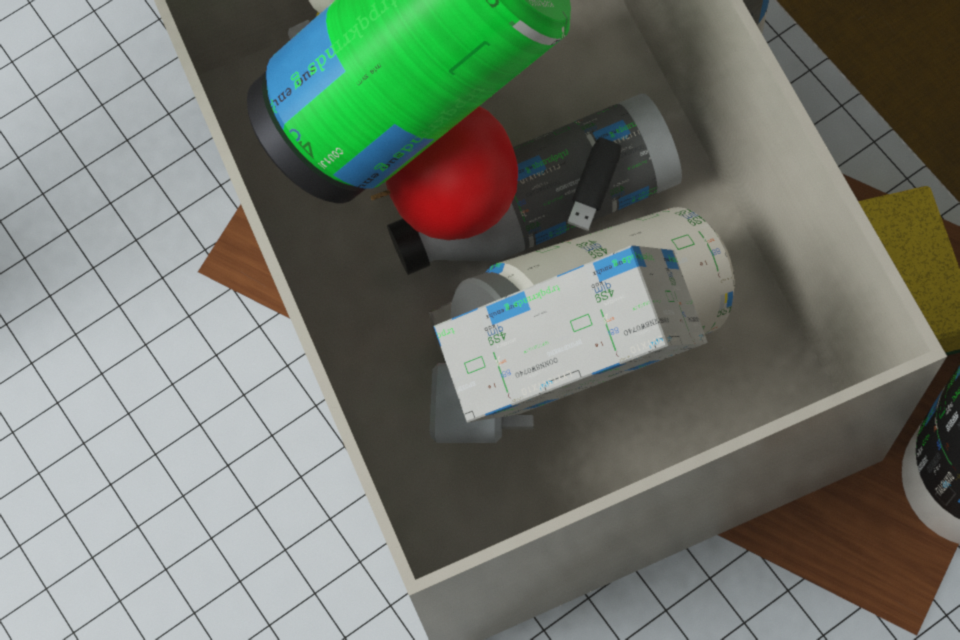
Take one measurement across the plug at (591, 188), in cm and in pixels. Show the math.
True span ≈ 5.0 cm
Endpoints: (577, 226), (610, 141)
Span in the image = √((610 − 577)² + (226 − 141)²) = 91 px
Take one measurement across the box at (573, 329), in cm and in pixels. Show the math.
True span ≈ 11.4 cm
Endpoints: (452, 376), (686, 287)
Span in the image = √((686 − 452)² + (376 − 287)²) = 250 px
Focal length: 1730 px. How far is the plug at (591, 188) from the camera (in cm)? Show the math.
Distance = focal length × true span ÷ span in the image = 1730 × 5.0 ÷ 91 = 95.1 cm
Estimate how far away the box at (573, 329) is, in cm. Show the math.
Distance = focal length × true span ÷ span in the image = 1730 × 11.4 ÷ 250 = 78.9 cm
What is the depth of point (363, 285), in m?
0.97
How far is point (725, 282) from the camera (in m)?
0.88
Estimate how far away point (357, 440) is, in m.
0.94
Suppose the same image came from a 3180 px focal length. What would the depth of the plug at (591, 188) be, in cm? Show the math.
Distance = focal length × true span ÷ span in the image = 3180 × 5.0 ÷ 91 = 174.7 cm
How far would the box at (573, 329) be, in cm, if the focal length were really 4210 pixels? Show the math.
Distance = focal length × true span ÷ span in the image = 4210 × 11.4 ÷ 250 = 192.0 cm
